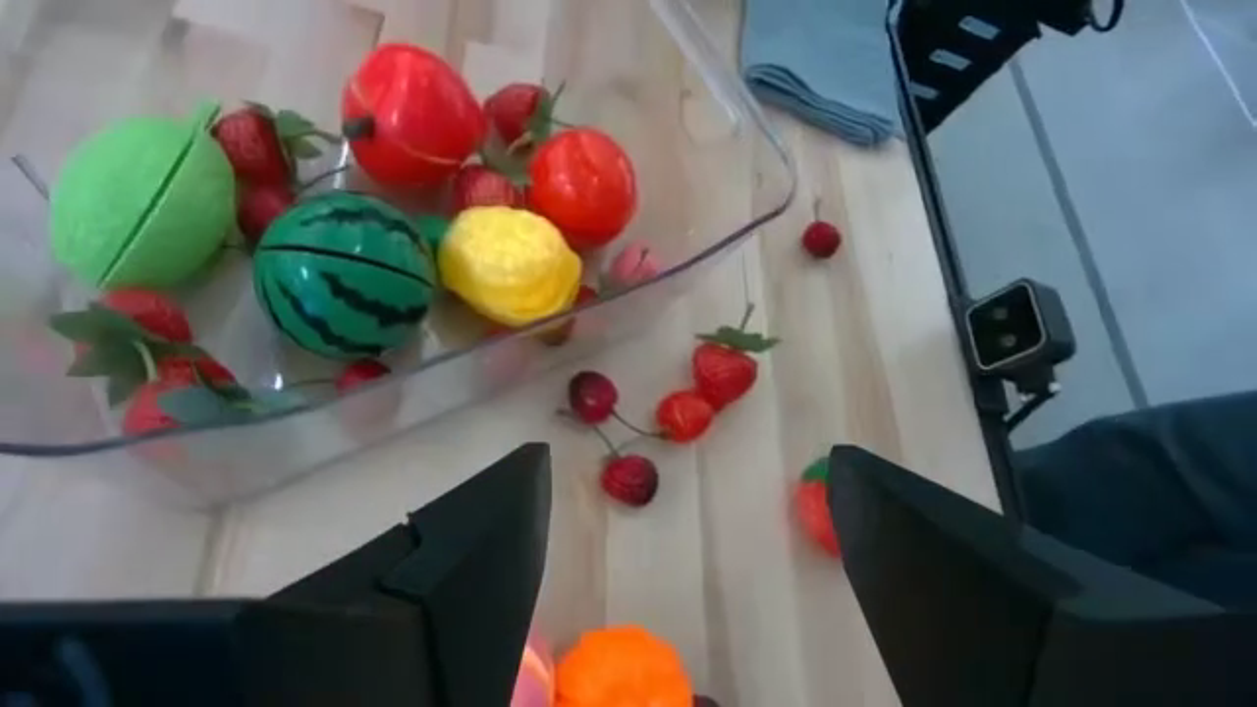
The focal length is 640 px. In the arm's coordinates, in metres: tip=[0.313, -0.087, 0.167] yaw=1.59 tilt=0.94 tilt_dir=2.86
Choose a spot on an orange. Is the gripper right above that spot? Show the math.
Orange: pixel (623, 670)
Going straight down, the gripper lands at: (502, 612)
Gap right in the picture ≈ 0.035 m
Gap up in the picture ≈ -0.021 m
Picture right, in the arm's axes = (cos(yaw), sin(yaw)) = (cos(1.59), sin(1.59)) = (-0.019, 1.000)
Picture up, in the arm's axes = (-sin(yaw), cos(yaw)) = (-1.000, -0.019)
Move = gap right * picture right + gap up * picture up = 0.035 * (-0.019, 1.000) + (-0.021) * (-1.000, -0.019) = (0.020, 0.035) m
New position = tip + move = (0.313, -0.087) + (0.020, 0.035) = (0.333, -0.052) m
Length of the move = sqrt(0.020^2 + 0.035^2) = 0.040 m
Lined up (within 0.02 m)? 0.040 >= 0.02, so no
